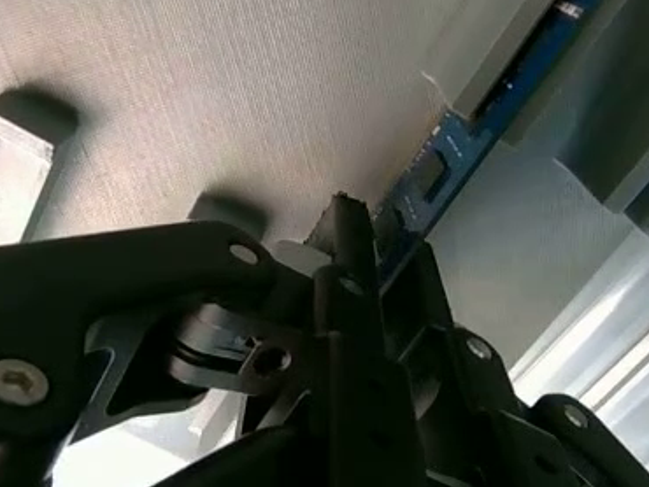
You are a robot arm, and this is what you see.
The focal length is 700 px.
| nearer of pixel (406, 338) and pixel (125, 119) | Pixel (406, 338). |
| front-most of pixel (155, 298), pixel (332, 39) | Pixel (155, 298). |
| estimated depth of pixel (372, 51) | 14.7 cm. |
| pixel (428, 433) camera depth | 10.8 cm. |
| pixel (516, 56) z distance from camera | 12.4 cm. |
